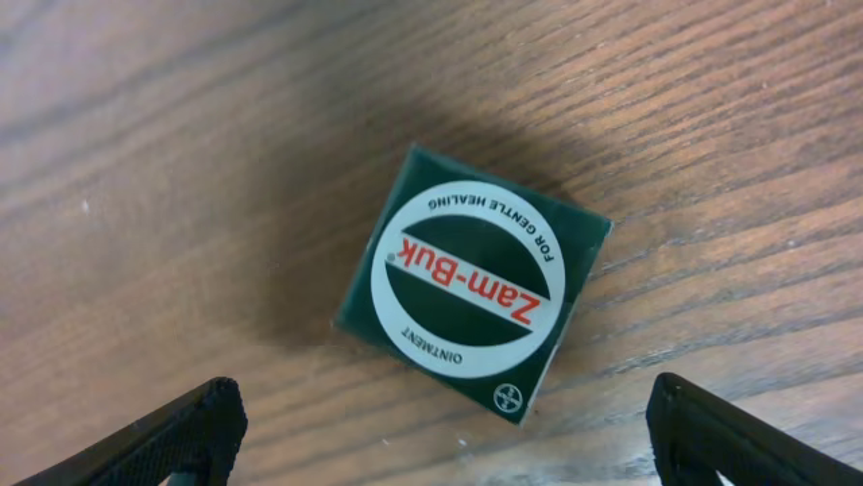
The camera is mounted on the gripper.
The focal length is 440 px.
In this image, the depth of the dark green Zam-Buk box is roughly 12.4cm.
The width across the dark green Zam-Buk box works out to 6.1cm.
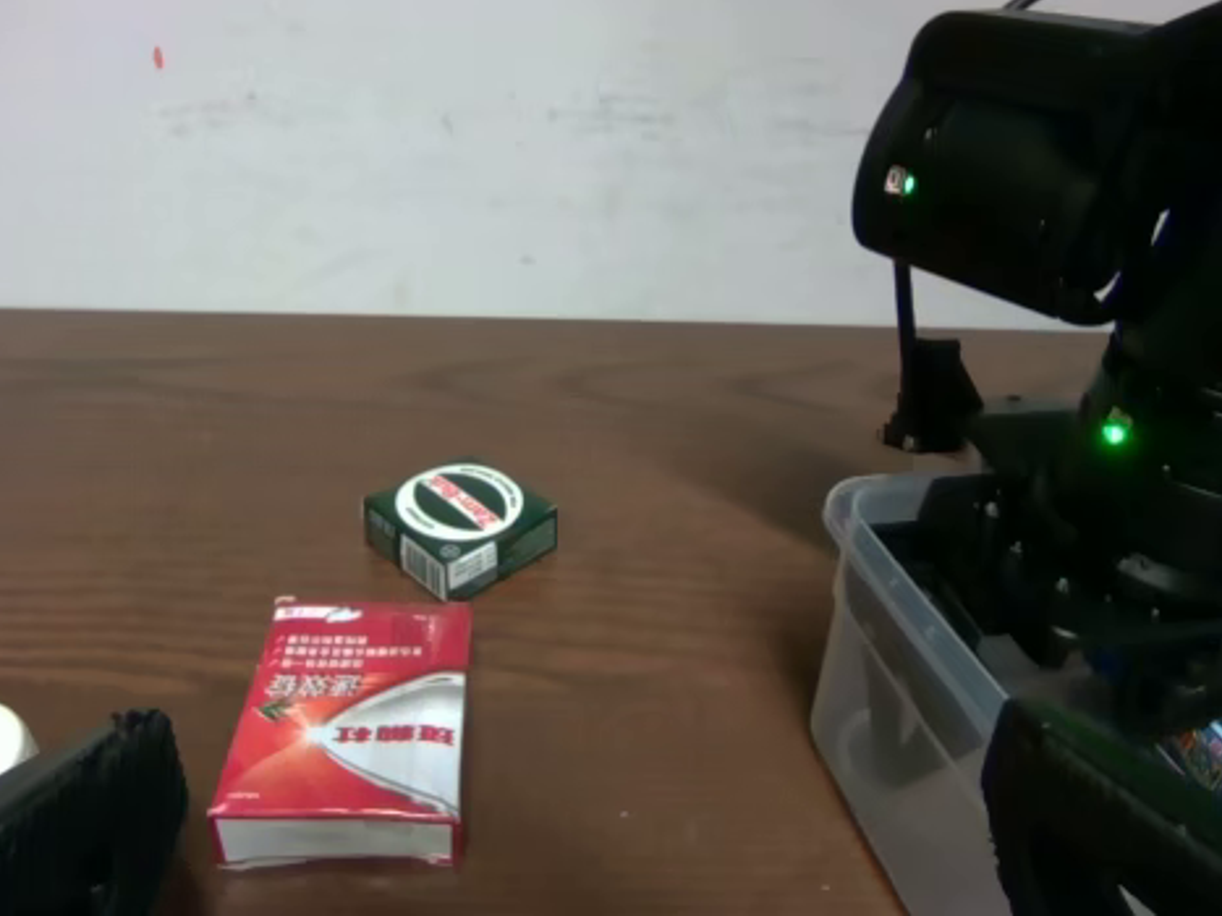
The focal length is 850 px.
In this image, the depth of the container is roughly 23.0cm.
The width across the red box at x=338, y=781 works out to 6.9cm.
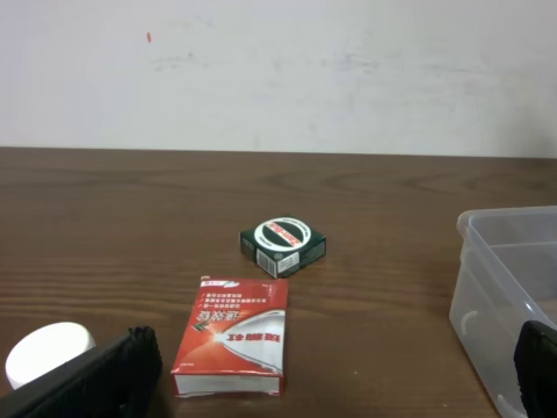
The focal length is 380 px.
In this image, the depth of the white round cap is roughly 16.5cm.
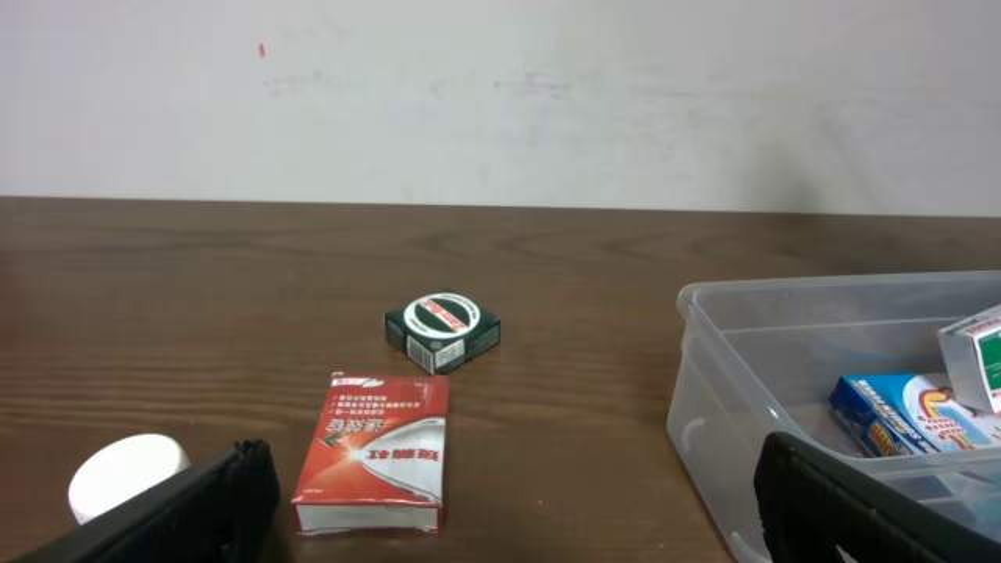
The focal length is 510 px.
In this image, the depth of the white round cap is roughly 16.5cm.
